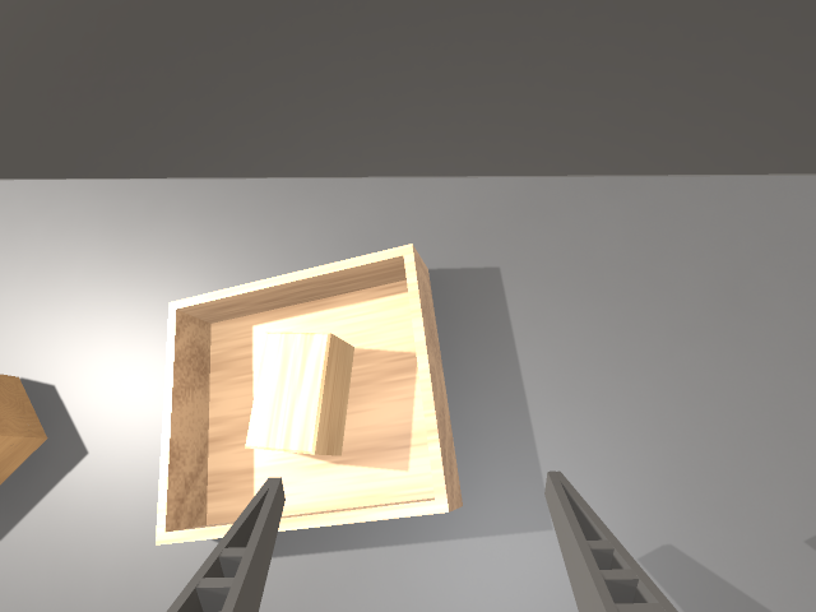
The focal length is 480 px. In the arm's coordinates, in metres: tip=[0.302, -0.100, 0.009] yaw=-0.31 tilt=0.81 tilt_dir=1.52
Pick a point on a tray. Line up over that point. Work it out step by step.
Tray: pixel (375, 408)
Where the gripper would land if lowered straight down: (461, 479)
Error right in the image ≈ -0.035 m
Error up in the image ≈ 0.029 m
Image right, in the arm's axes = (cos(yaw), sin(yaw)) = (cos(-0.31), sin(-0.31)) = (0.952, -0.305)
Image up, in the arm's axes = (-sin(yaw), cos(yaw)) = (0.305, 0.952)
Move = error right × image right + error up × image up = -0.035 × (0.952, -0.305) + 0.029 × (0.305, 0.952) = (-0.024, 0.038) m
Target = tip + move = (0.302, -0.100) + (-0.024, 0.038) = (0.278, -0.062) m
Length of the move = √((-0.024)² + 0.038²) = 0.045 m
Lined up before the move (within 0.02 m)? 0.045 ≥ 0.02, so no
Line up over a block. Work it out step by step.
Block: pixel (301, 394)
Where the gripper would land if lowered straight down: (461, 479)
Error right in the image ≈ -0.057 m
Error up in the image ≈ 0.032 m
Image right, in the arm's axes = (cos(yaw), sin(yaw)) = (cos(-0.31), sin(-0.31)) = (0.952, -0.305)
Image up, in the arm's axes = (-sin(yaw), cos(yaw)) = (0.305, 0.952)
Move = error right × image right + error up × image up = -0.057 × (0.952, -0.305) + 0.032 × (0.305, 0.952) = (-0.045, 0.048) m
Target = tip + move = (0.302, -0.100) + (-0.045, 0.048) = (0.257, -0.052) m
Length of the move = √((-0.045)² + 0.048²) = 0.066 m
Lined up before the move (within 0.02 m)? 0.066 ≥ 0.02, so no
